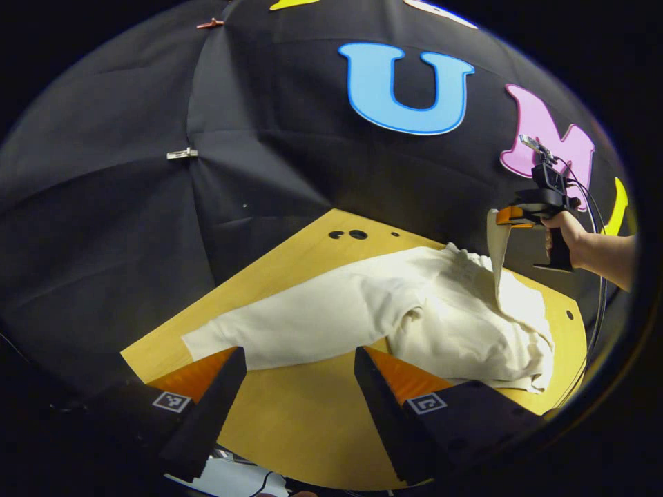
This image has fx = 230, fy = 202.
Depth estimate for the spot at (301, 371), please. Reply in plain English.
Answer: That's 26.9 centimetres.
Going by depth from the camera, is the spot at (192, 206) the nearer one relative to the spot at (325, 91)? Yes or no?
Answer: No
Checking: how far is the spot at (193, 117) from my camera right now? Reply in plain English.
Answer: The spot at (193, 117) sits about 45.9 centimetres away.
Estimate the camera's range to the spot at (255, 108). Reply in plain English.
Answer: Close to 54.3 centimetres.
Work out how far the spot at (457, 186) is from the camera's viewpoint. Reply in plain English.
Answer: Roughly 49.7 centimetres.
